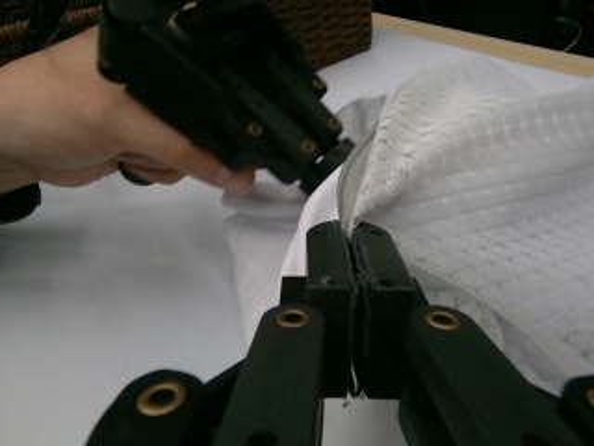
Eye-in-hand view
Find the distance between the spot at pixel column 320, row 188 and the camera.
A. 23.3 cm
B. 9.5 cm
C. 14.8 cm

C

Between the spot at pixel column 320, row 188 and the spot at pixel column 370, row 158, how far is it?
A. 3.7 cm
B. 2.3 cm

B

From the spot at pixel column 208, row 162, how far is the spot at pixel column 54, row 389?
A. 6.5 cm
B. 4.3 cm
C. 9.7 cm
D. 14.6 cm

D

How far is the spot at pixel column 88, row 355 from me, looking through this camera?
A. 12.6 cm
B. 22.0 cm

B

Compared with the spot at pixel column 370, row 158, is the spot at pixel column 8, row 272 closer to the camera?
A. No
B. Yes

A

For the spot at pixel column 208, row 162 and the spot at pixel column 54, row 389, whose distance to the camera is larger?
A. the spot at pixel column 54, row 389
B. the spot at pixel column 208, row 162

A

